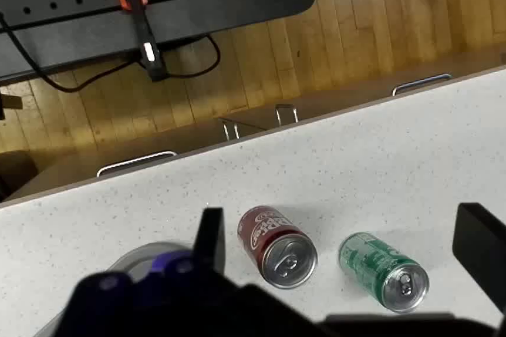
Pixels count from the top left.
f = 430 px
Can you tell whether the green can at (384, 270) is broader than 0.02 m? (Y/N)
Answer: Y
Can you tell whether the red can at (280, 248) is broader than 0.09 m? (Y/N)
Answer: N
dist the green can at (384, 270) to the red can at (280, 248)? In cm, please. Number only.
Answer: 11.9
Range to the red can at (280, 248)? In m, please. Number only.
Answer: 0.390
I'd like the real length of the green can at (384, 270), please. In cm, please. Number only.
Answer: 10.7
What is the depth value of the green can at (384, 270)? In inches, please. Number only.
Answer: 17.0
